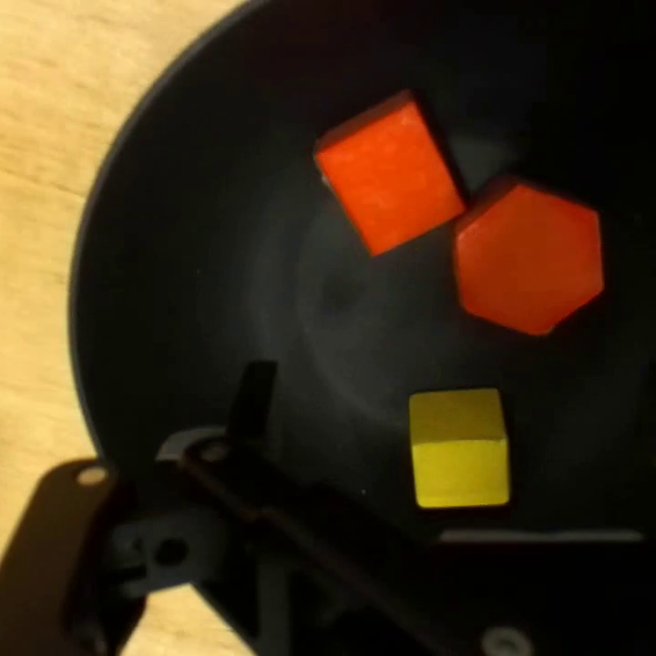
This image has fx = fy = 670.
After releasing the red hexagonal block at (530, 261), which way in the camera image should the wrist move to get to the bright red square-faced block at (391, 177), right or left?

left

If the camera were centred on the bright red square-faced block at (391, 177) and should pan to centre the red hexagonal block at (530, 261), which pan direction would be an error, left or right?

left

